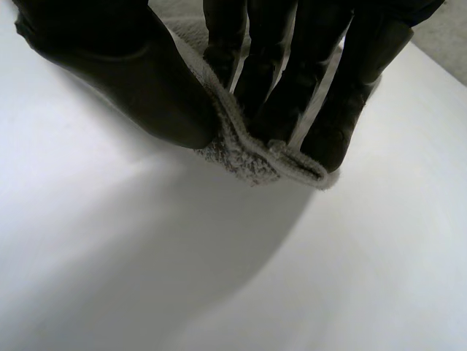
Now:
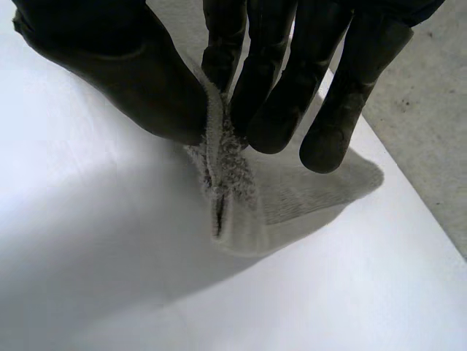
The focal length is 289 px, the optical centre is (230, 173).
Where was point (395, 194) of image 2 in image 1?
[448, 95]
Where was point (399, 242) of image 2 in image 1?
[461, 134]
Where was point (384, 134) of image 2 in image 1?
[425, 42]
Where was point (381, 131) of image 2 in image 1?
[420, 40]
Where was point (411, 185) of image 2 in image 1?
[464, 85]
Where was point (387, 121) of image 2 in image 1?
[425, 28]
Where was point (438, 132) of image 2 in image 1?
out of view
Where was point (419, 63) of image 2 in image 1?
out of view
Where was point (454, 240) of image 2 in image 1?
out of view
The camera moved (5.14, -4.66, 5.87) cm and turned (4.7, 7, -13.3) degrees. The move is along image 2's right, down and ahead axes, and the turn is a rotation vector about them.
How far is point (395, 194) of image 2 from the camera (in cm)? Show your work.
Match in image 1: (448, 95)
Lens distortion: small
With the camera's turn undone = (448, 95) rotated by (-4.7, -7, 13.3) degrees = (403, 168)
Parallax in y = 168 − 194 = -26 px
Pixels from centre = 168 − 173 = -5 px
Depth = (focal length × move down − pixels from centre × move ahead) ÷ parallax = (289 × (-4.66) − (-5) × 5.87) ÷ (-26) = (-1346.74 − (-29.35)) ÷ (-26) = -1317.39 ÷ (-26) = 50.7 cm
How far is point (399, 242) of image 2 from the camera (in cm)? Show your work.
Match in image 1: (461, 134)
Lens distortion: small
With the camera's turn undone = (461, 134) rotated by (-4.7, -7, 13.3) degrees = (408, 206)
Parallax in y = 206 − 242 = -36 px
Pixels from centre = 206 − 173 = 33 px
Depth = (focal length × move down − pixels from centre × move ahead) ÷ parallax = (289 × (-4.66) − 33 × 5.87) ÷ (-36) = (-1346.74 − 193.71) ÷ (-36) = -1540.45 ÷ (-36) = 42.8 cm
